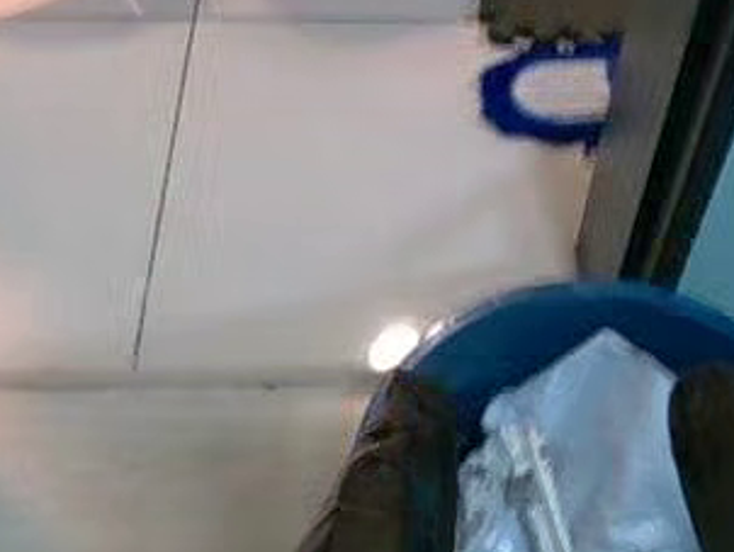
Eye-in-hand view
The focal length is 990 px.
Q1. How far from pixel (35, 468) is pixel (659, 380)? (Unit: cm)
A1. 56

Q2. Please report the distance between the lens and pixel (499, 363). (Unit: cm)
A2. 66

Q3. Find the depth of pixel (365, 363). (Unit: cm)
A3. 94

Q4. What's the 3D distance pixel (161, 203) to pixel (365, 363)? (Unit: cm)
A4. 29

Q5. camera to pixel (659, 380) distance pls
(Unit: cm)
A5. 60

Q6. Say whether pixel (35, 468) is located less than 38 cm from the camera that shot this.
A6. no

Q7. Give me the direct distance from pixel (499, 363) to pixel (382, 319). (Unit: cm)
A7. 32

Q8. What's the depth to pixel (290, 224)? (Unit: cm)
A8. 105

